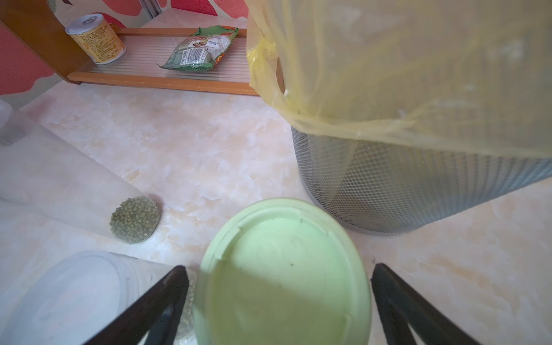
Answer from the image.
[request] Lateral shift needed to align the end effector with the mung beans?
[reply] left by 167 mm
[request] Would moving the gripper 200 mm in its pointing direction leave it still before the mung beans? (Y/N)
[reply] N
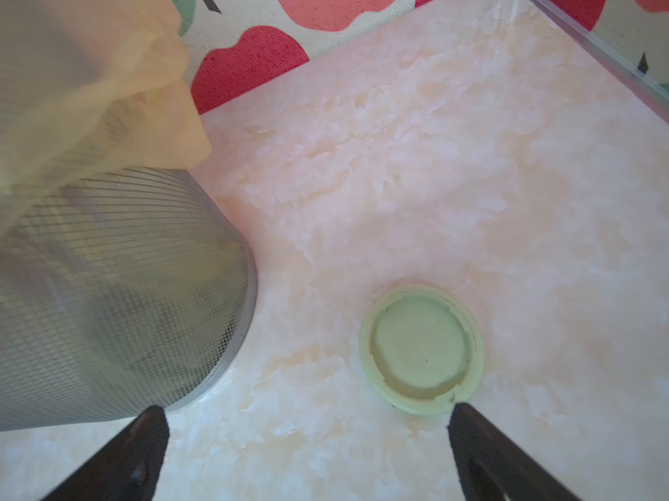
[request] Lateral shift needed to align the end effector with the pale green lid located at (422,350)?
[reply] right by 81 mm
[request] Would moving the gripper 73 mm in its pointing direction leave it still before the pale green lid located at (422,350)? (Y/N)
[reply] Y
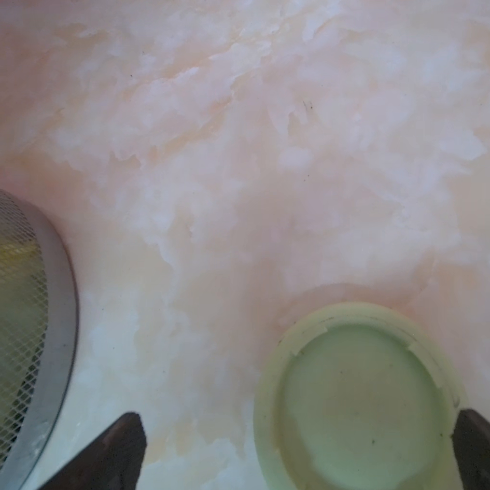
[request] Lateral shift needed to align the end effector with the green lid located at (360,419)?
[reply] right by 26 mm
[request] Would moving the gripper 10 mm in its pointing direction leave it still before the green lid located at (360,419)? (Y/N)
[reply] Y
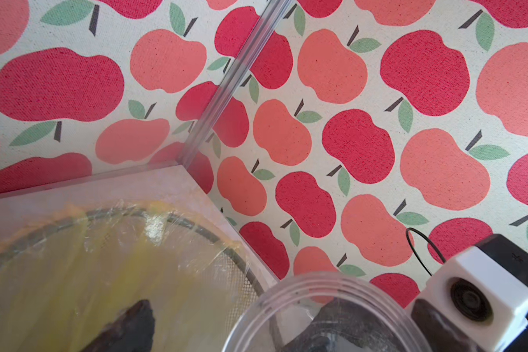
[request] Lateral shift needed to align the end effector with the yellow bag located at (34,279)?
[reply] left by 170 mm
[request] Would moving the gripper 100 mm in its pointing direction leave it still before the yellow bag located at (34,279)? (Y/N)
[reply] N
